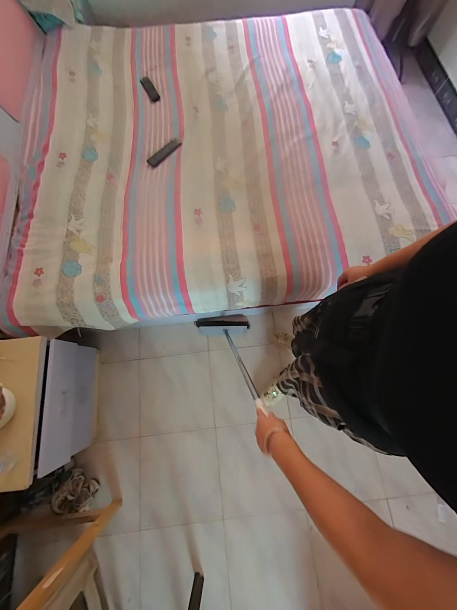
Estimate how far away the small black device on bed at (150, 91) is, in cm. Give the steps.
Opposite edges: (143, 77), (157, 102)
True span ≈ 15.3 cm
Span in pixels = √((157 − 143)² + (102 − 77)²) = 29 px
Focal length ≈ 230 px
Distance = focal length × true span / span in pixels = 230 × 15.3 / 29 = 121.3 cm
